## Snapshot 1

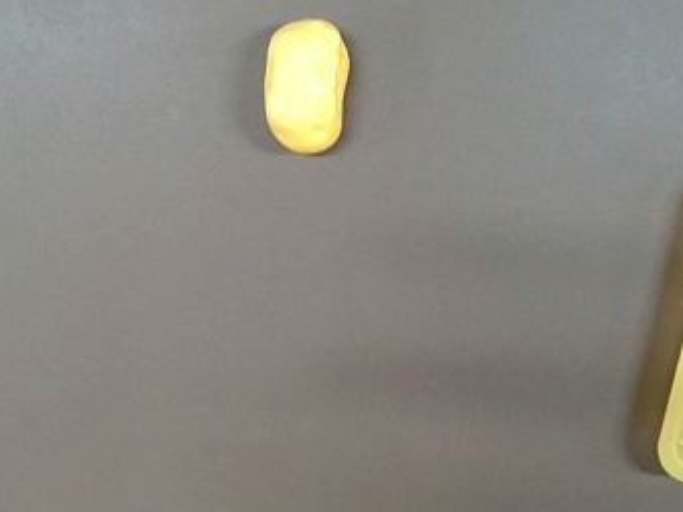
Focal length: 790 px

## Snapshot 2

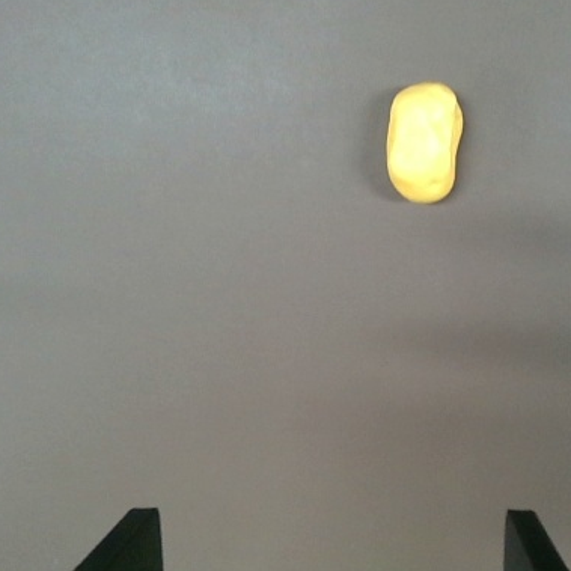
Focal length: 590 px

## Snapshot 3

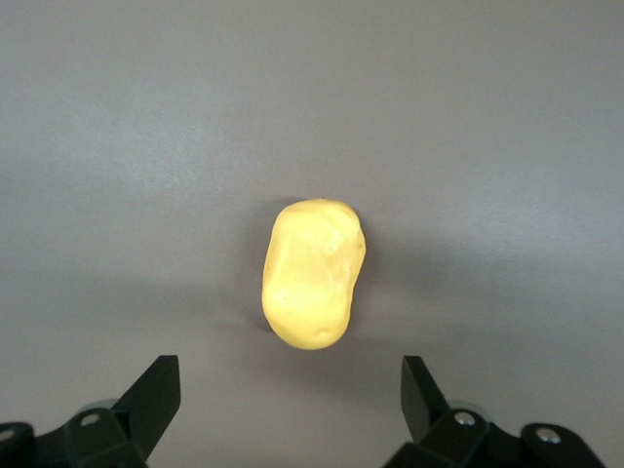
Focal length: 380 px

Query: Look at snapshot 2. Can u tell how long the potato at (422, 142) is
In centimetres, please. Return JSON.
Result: {"result_cm": 9.2}
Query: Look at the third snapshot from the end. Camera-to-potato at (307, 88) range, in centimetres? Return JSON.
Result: {"result_cm": 53.7}
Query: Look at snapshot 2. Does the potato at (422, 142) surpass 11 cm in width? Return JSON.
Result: {"result": false}
